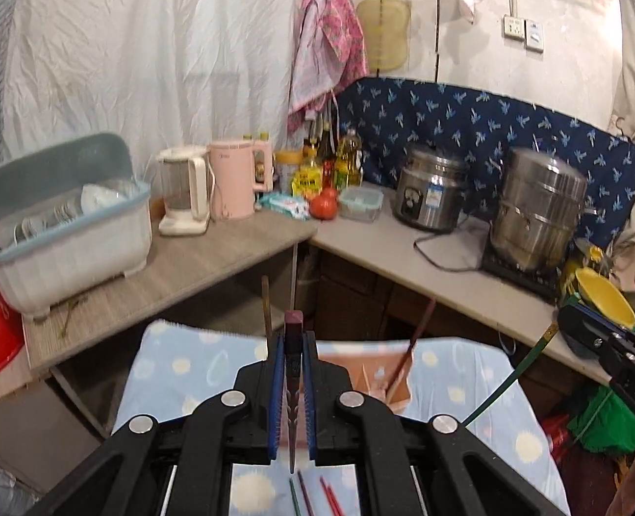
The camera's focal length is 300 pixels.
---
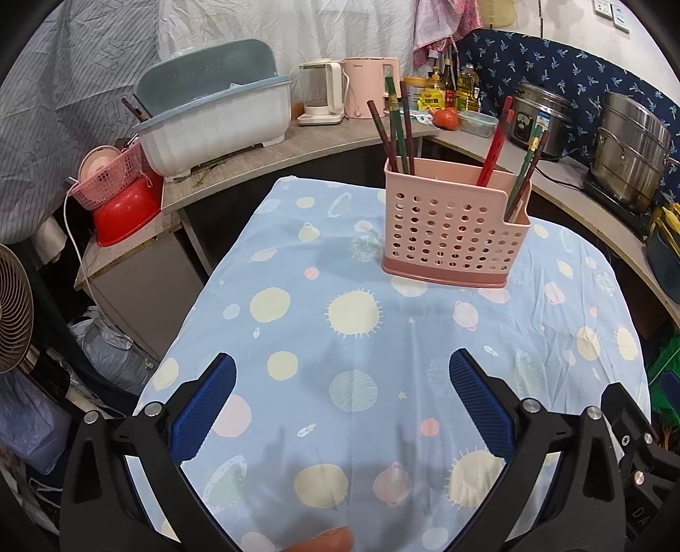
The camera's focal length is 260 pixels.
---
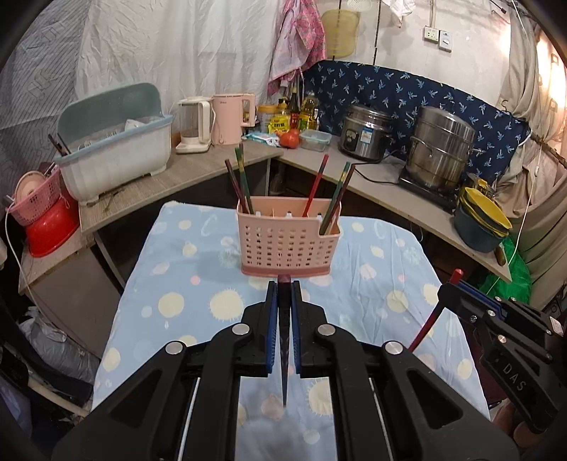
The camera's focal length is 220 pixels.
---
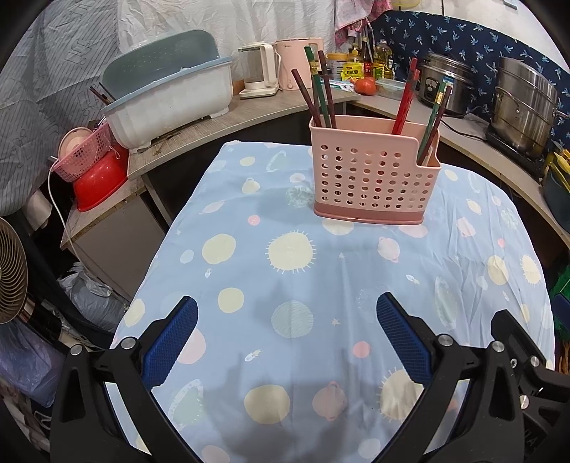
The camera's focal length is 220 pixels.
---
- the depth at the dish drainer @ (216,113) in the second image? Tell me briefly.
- Its depth is about 45.5 centimetres.
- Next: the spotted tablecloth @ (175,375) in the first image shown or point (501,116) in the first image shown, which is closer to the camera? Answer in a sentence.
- The spotted tablecloth @ (175,375) in the first image shown is in front.
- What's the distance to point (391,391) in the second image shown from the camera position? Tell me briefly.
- Maybe 24.1 centimetres.
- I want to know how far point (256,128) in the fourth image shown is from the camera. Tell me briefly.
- Roughly 58.2 centimetres from the viewpoint.
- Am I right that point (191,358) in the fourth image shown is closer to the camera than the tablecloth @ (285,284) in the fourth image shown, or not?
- Yes.
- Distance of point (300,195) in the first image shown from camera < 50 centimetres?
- No.
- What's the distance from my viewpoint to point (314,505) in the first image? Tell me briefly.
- Maybe 29.6 centimetres.
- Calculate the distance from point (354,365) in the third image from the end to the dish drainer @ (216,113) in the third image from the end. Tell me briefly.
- roughly 57.4 centimetres
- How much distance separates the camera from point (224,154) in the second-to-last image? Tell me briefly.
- It's 79.3 centimetres away.
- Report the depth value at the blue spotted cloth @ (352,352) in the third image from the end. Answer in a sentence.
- The blue spotted cloth @ (352,352) in the third image from the end sits about 27.5 centimetres away.
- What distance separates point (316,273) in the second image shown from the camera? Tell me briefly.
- Approximately 35.7 centimetres.
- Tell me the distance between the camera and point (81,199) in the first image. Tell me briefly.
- Its depth is about 54.6 centimetres.
